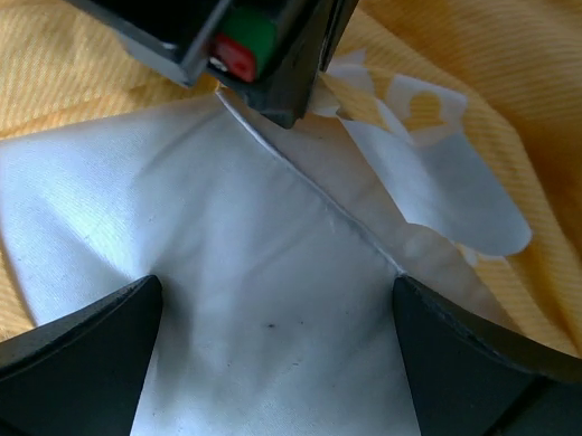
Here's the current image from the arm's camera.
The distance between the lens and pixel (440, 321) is 10.1 cm.
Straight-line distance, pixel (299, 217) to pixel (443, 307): 5.6 cm.
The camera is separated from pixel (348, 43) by 12.7 cm.
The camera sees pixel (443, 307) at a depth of 10.6 cm.
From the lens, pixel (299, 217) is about 14.4 cm away.
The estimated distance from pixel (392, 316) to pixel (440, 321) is 4.3 cm.
